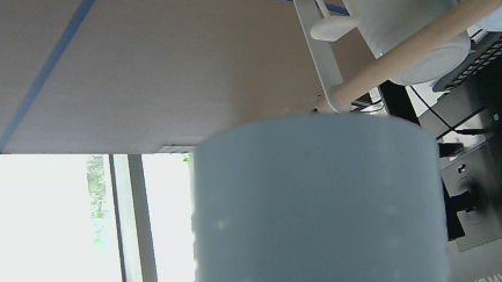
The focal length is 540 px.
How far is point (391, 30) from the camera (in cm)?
34.0
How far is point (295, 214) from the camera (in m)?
0.112
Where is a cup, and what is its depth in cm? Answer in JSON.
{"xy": [320, 225], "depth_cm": 11.1}
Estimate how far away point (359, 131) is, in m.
0.118
